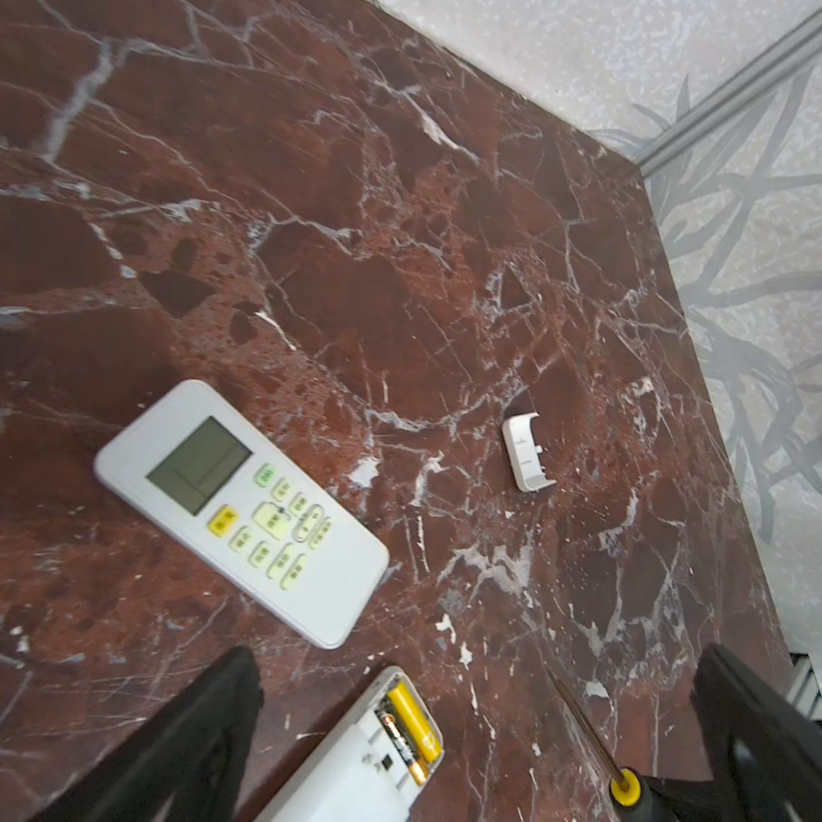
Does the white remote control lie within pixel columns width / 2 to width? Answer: No
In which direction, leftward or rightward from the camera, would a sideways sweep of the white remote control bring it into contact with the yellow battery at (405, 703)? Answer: Rightward
